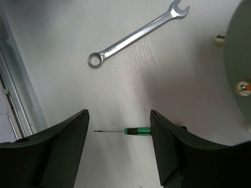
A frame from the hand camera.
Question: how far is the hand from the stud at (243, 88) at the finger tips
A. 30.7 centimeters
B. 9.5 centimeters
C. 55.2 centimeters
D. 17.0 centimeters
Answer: D.

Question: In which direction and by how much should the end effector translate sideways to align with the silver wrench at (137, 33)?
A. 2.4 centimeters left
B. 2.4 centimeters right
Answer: B.

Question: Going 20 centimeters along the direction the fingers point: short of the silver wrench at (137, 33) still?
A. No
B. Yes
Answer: A.

